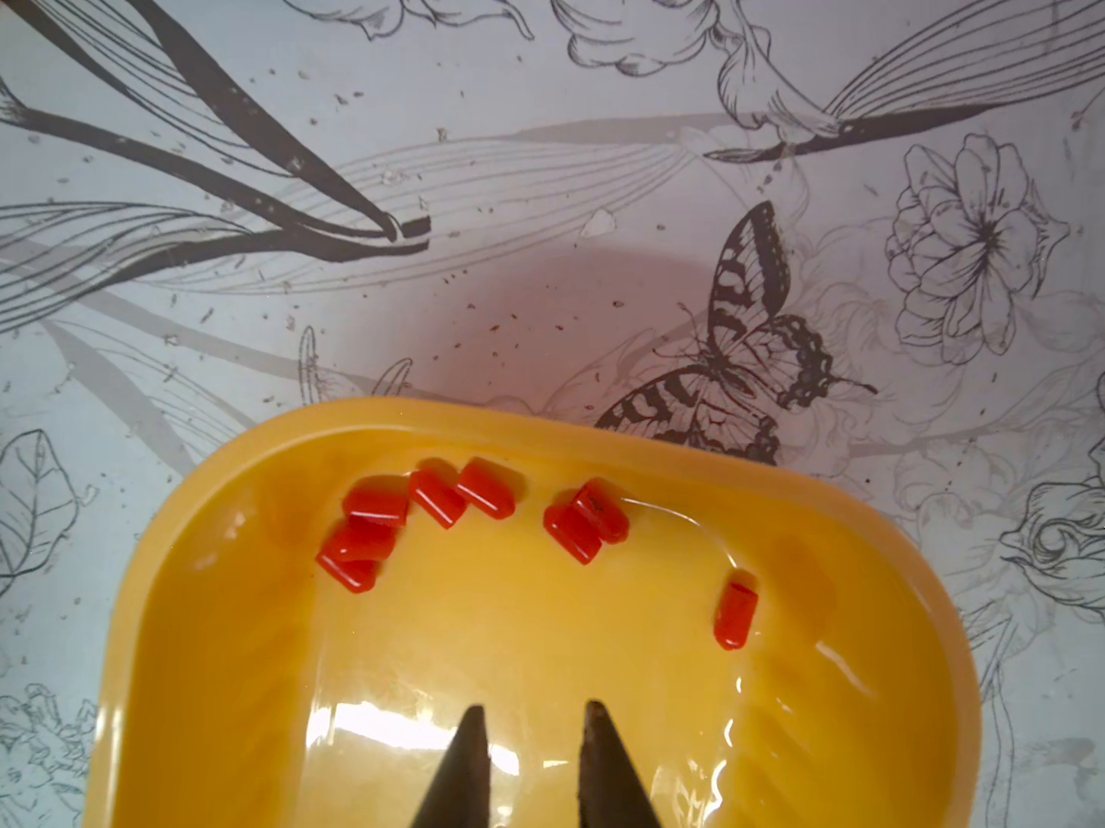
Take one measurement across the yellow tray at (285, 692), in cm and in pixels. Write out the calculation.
True size ≈ 16.0 cm
Edge pixels: (106, 653), (970, 653)
Apparent size = 970 - 106 = 864 px
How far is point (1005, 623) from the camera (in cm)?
16.7
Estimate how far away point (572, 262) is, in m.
0.156
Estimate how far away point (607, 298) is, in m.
0.157
